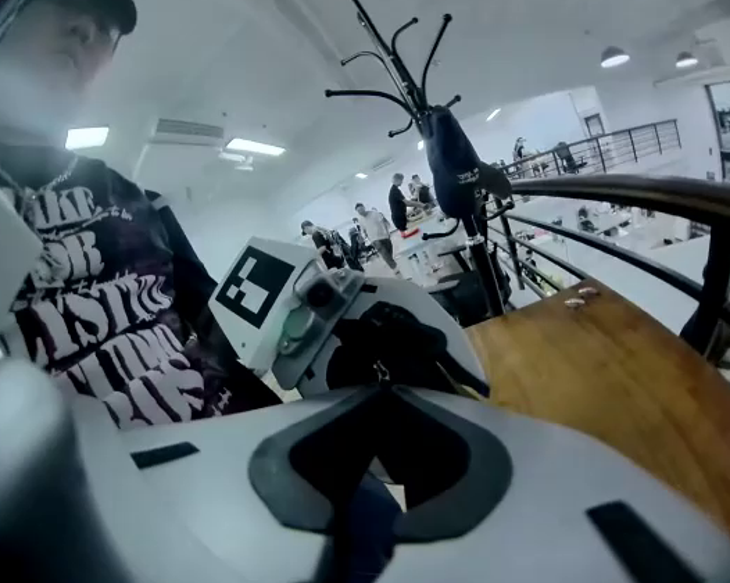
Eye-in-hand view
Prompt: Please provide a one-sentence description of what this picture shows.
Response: The picture shows a wide-angle view of a bright indoor space with gripper equipment in the foreground, a person standing close by on the left, a coat stand beside a wooden surface and railing, and several people in the background.

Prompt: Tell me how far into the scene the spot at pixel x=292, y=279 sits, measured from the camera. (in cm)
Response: 14

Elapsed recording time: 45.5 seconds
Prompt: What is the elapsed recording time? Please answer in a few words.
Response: 45.5 seconds

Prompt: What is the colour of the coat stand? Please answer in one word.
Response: Black

